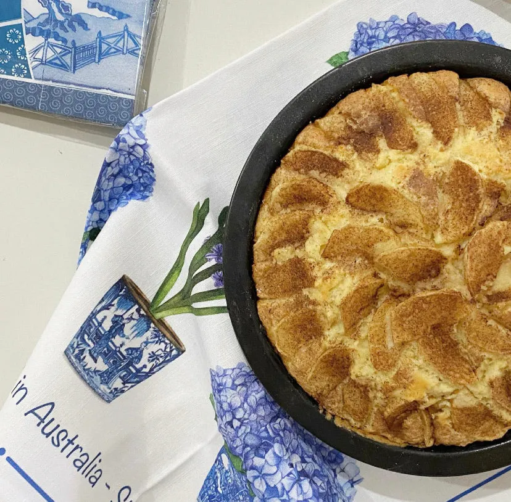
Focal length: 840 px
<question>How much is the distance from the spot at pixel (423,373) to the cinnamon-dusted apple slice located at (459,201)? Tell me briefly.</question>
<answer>Looks like 11.2 centimetres.</answer>
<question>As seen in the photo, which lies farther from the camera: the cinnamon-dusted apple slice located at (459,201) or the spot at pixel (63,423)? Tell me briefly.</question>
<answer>The spot at pixel (63,423) is farther.</answer>
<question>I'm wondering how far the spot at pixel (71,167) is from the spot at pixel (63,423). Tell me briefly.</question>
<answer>20.2 centimetres</answer>
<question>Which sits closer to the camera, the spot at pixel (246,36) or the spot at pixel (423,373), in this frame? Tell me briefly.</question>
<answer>The spot at pixel (423,373) is closest.</answer>
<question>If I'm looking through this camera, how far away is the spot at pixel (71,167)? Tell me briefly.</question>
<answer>Somewhere near 67.5 centimetres.</answer>
